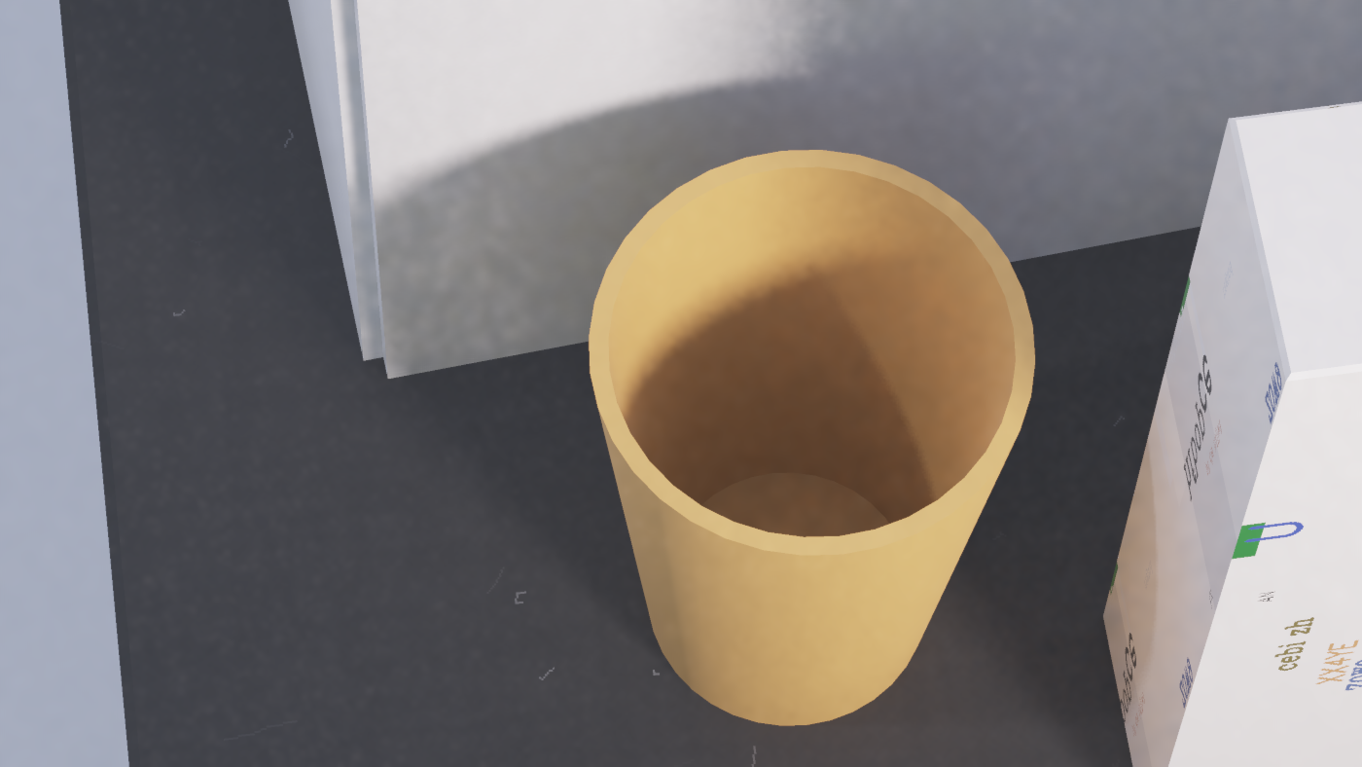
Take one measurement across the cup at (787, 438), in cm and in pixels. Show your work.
True size: about 6.6 cm
Opposite edges: (616, 481), (1032, 378)
Size in pixels = sqrt((1032 - 616)^2 + (481 - 378)^2) = 429 px
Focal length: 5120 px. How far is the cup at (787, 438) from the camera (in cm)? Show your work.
Distance from the camera = focal length * true size / size in pixels = 5120 * 6.6 / 429 = 78.8 cm
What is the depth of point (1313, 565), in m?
0.753
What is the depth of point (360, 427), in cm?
88.5
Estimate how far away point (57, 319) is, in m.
1.687
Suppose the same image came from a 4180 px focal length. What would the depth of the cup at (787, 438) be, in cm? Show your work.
Distance from the camera = focal length * true size / size in pixels = 4180 * 6.6 / 429 = 64.3 cm
